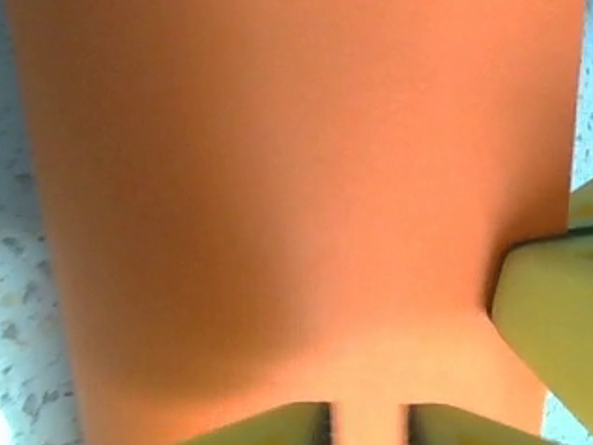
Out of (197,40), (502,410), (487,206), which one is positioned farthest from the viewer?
(502,410)

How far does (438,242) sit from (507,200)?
0.042ft

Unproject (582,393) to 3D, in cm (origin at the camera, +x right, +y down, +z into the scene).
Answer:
(4.2, 2.5, 10.6)

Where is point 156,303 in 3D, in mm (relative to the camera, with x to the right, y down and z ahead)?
(-20, 11, 106)

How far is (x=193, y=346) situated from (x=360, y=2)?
0.054 m

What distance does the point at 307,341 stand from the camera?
0.109 meters

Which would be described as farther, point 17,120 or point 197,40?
point 17,120

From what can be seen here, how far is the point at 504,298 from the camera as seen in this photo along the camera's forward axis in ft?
0.374

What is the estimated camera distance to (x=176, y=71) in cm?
9.1

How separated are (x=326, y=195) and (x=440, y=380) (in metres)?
0.041

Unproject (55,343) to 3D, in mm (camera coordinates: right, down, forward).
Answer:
(-42, 21, 133)

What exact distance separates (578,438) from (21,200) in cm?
23.9

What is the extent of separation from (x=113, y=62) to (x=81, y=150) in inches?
0.56

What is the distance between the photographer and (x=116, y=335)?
111 millimetres

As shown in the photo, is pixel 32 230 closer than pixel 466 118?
No

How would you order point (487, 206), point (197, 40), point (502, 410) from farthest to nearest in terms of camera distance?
point (502, 410) → point (487, 206) → point (197, 40)

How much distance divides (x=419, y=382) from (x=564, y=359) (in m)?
0.024

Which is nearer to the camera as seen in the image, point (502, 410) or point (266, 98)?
point (266, 98)

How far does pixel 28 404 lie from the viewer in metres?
0.132

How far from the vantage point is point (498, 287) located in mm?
115

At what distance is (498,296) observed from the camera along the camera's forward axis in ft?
0.379

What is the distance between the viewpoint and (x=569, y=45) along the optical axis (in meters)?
0.104

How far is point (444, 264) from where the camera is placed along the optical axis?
0.367 feet
